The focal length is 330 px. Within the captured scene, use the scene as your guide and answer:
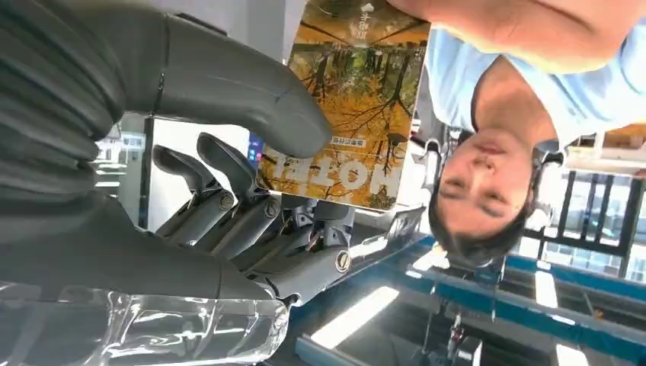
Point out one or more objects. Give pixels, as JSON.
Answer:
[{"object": "card", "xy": [358, 99]}]

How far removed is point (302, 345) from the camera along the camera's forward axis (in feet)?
8.37

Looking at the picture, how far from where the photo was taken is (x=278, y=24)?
1398 millimetres
